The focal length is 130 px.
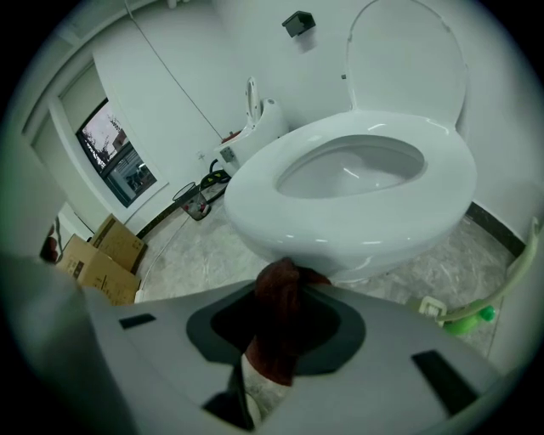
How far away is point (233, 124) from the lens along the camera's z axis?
1.333m

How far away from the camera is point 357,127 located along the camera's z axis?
0.865ft

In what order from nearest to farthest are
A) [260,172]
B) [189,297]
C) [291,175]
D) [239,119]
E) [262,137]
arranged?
1. [189,297]
2. [260,172]
3. [291,175]
4. [262,137]
5. [239,119]

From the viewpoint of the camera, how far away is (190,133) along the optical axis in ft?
3.869

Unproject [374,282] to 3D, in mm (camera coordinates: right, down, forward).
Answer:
(338, 233, 354)

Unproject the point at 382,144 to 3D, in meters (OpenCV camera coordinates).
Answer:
(0.265, -0.180, 0.246)

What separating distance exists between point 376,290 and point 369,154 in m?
0.440

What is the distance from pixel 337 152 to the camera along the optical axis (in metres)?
0.307

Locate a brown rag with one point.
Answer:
(274,340)

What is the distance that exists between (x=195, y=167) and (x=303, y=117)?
1.354m

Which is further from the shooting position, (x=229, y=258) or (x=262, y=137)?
(x=262, y=137)

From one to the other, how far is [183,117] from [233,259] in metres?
1.638

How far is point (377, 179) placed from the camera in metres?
0.334

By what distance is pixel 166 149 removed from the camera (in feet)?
3.667

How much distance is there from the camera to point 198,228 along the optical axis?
3.143ft

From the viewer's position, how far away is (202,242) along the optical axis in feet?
2.661

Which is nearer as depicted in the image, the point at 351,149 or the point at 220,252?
the point at 351,149

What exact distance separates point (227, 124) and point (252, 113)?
0.639 meters

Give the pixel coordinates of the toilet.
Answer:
(357,200)
